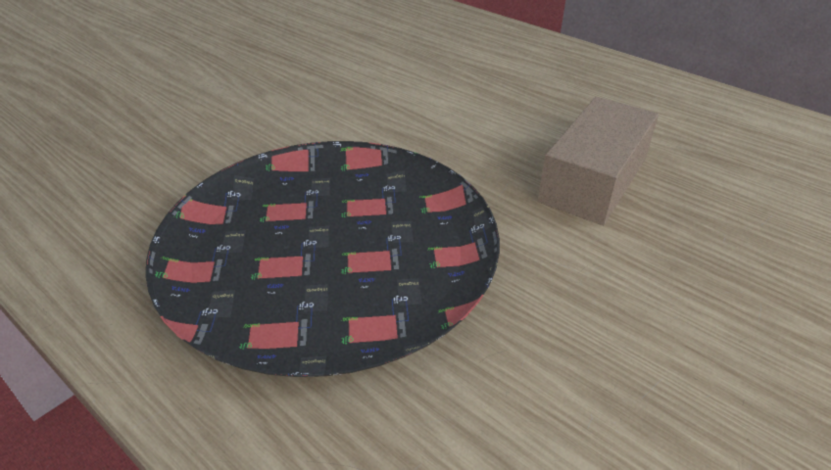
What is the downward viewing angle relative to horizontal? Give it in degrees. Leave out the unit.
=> 41
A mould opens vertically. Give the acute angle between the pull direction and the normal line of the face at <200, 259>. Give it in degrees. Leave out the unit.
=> 0
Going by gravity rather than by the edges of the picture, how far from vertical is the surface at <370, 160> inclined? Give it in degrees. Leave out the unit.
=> 67
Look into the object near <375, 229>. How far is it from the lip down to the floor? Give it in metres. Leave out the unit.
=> 0.015
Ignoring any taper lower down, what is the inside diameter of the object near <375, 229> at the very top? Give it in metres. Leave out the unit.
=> 0.267
